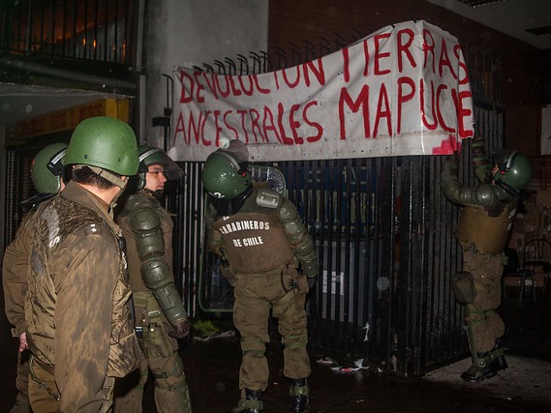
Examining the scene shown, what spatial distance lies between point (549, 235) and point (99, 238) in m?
11.8

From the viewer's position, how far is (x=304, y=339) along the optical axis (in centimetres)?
517

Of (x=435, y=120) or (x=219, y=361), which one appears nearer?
(x=435, y=120)

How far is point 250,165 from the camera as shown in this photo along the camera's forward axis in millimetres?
6182

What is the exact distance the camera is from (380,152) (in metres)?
5.58

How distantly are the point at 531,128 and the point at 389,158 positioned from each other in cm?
948

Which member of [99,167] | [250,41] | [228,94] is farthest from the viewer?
[250,41]

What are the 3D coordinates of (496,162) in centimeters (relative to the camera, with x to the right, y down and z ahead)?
(220, -43, 566)

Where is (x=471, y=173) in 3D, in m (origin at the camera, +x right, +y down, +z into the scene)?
(2.17, -0.37, 6.33)

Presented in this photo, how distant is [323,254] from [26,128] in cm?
814

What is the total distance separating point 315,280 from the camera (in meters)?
5.27

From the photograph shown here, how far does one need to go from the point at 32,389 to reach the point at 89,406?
108 centimetres

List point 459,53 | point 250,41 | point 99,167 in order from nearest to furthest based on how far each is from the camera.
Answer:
point 99,167 → point 459,53 → point 250,41

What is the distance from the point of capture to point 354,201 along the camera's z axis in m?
6.25

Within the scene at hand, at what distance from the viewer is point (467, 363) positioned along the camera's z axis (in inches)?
250

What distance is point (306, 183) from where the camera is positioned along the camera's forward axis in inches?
261

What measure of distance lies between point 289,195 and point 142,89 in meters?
2.70

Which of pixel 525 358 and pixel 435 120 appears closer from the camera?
pixel 435 120

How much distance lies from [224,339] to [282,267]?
107 inches

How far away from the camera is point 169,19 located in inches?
304

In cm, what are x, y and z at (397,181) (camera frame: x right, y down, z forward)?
(124, -26, 582)

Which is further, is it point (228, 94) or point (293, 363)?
point (228, 94)

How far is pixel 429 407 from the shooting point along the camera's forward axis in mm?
5031
